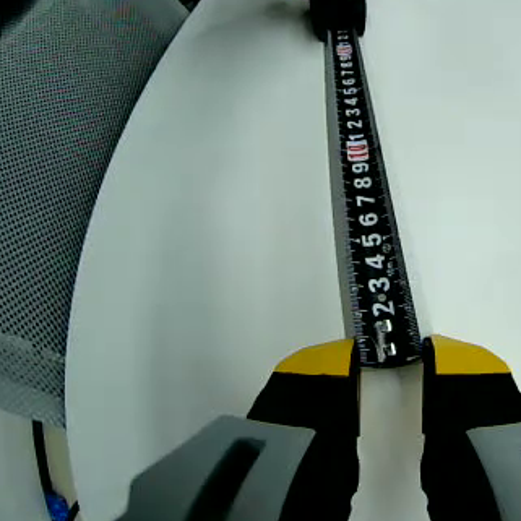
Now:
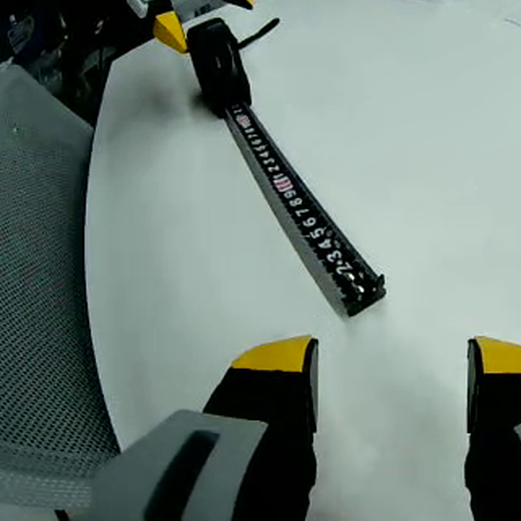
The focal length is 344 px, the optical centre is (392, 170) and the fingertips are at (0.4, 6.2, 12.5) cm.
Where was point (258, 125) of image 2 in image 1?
[359, 62]
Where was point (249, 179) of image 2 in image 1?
[322, 119]
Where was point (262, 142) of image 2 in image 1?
[355, 83]
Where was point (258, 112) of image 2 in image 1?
[365, 48]
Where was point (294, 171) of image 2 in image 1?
[377, 138]
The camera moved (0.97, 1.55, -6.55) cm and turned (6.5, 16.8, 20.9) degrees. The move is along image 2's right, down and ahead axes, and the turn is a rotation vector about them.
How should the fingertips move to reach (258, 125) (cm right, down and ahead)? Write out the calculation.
In image 1: (359, 62)
Lens distortion: too large to triangulate
Depth by eye ≈ 27.2 cm
Right of the camera ≈ -11.2 cm
Down from the camera ≈ -3.7 cm
Offset = (right, down, depth) - fingertips = (-11.2, -3.7, 27.2) - (0.4, 6.2, 12.5) = (-11.6, -9.9, 14.7) cm
If I closed now, would that point be between the fingertips? no
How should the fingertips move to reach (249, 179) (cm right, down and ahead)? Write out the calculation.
In image 1: (322, 119)
Lens distortion: too large to triangulate
Depth by eye ≈ 24.5 cm
Right of the camera ≈ -10.8 cm
Down from the camera ≈ 0.7 cm
Offset = (right, down, depth) - fingertips = (-10.8, 0.7, 24.5) - (0.4, 6.2, 12.5) = (-11.2, -5.5, 12.0) cm
If I closed now, would that point be between the fingertips? no
